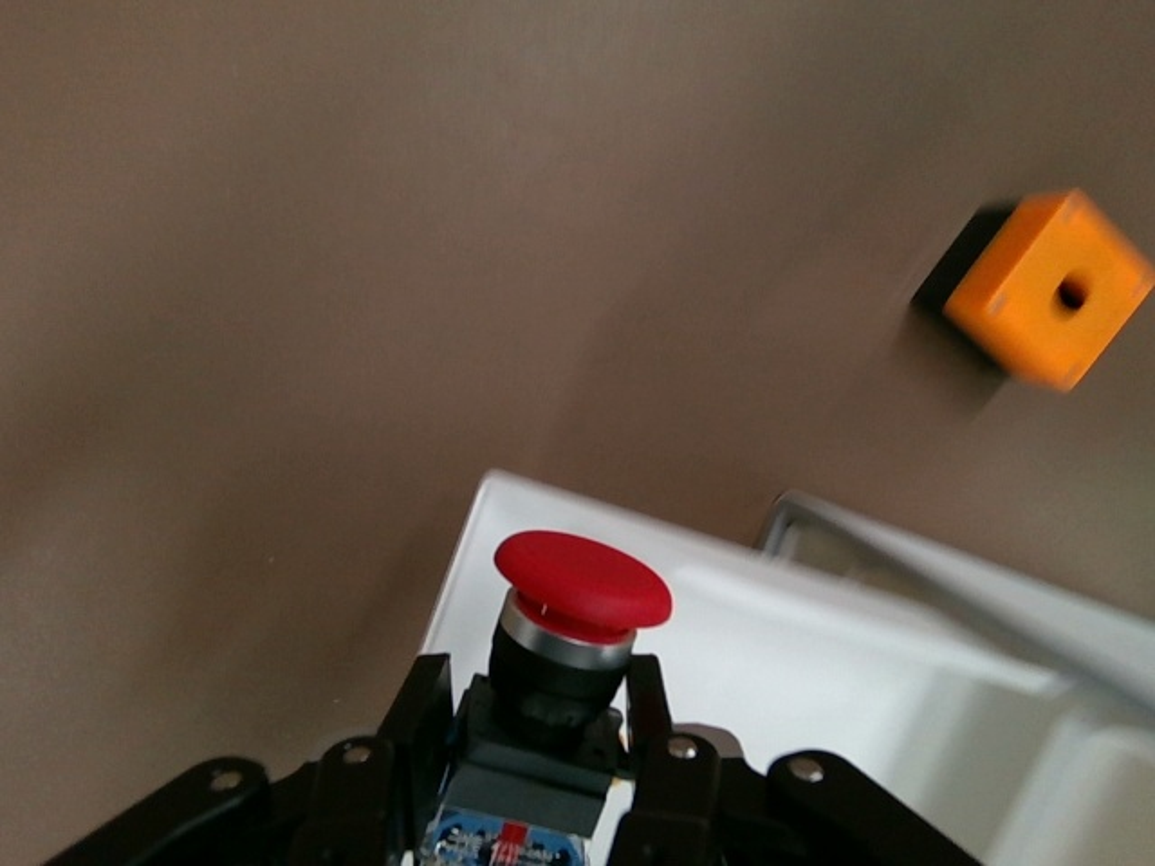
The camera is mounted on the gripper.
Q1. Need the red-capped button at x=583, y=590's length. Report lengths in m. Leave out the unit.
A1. 0.038

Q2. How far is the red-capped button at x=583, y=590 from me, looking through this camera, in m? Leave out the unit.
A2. 0.140

